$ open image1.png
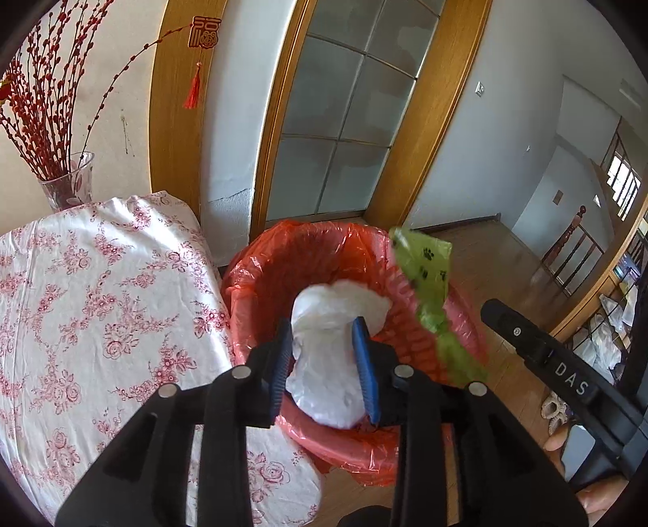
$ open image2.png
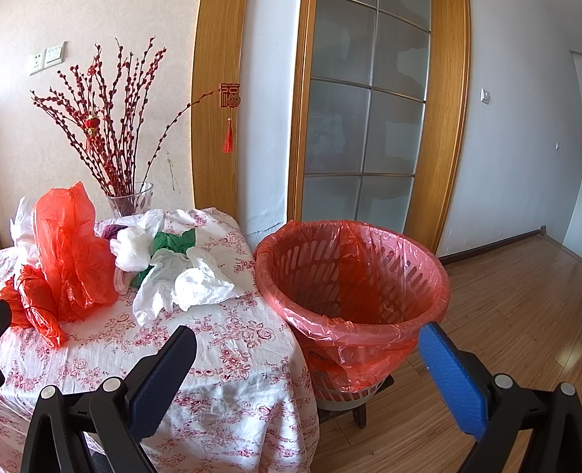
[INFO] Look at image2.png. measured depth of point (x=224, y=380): 20.9 centimetres.
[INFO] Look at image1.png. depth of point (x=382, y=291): 36.7 centimetres.
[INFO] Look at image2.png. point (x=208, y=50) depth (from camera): 70.0 centimetres.
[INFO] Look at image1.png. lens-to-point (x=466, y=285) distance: 159.4 centimetres.
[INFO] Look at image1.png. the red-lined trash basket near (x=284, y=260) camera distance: 26.3 centimetres.
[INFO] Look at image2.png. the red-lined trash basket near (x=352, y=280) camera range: 51.1 centimetres.
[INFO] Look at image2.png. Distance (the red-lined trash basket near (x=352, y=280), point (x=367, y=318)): 9.1 centimetres.
